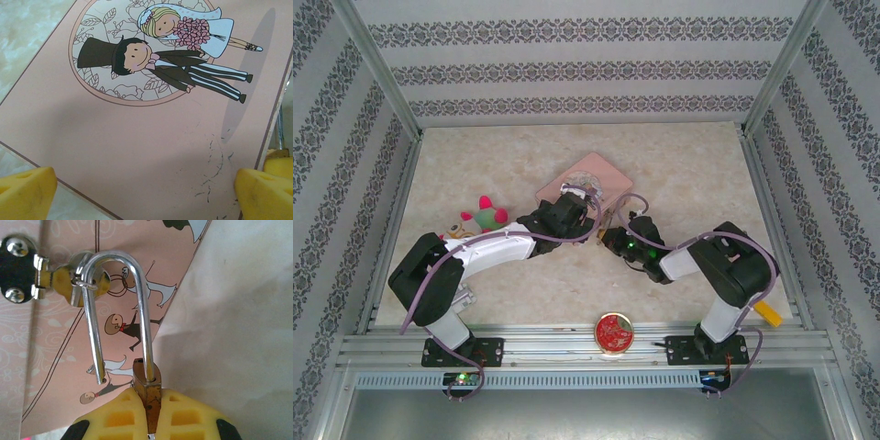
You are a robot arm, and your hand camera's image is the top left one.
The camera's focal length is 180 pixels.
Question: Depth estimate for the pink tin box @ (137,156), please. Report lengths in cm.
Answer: ~11.0 centimetres

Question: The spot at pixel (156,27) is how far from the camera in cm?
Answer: ~13.9 centimetres

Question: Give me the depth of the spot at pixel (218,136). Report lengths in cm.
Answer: ~10.5 centimetres

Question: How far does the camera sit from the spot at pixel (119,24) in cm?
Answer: ~14.3 centimetres

